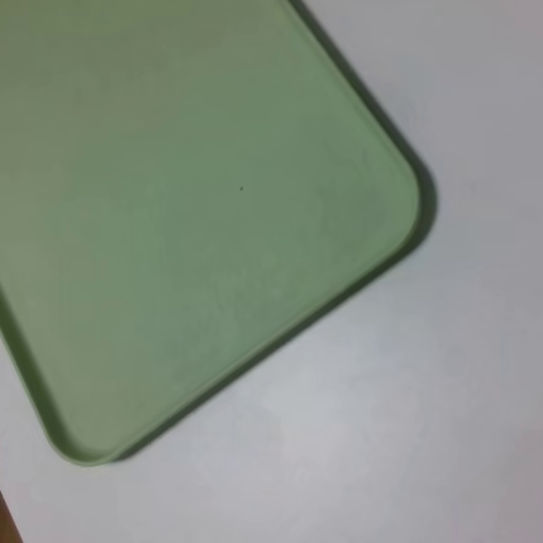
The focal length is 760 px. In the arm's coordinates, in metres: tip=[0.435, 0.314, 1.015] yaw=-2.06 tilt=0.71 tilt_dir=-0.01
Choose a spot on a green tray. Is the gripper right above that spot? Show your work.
Green tray: at (166, 176)
Where the gripper would land: (499, 419)
Gap right in the image ≈ -0.184 m
Gap up in the image ≈ 0.145 m
Image right, in the arm's axes = (cos(yaw), sin(yaw)) = (cos(-2.06), sin(-2.06)) = (-0.470, -0.883)
Image up, in the arm's axes = (-sin(yaw), cos(yaw)) = (0.883, -0.470)
Move = gap right · image right + gap up · image up = -0.184 · (-0.470, -0.883) + 0.145 · (0.883, -0.470) = (0.215, 0.094) m
Target = tip + move = (0.435, 0.314) + (0.215, 0.094) = (0.650, 0.408) m
Distance to move = √(0.215² + 0.094²) = 0.235 m
Lined up (within 0.02 m)? 0.235 ≥ 0.02, so no
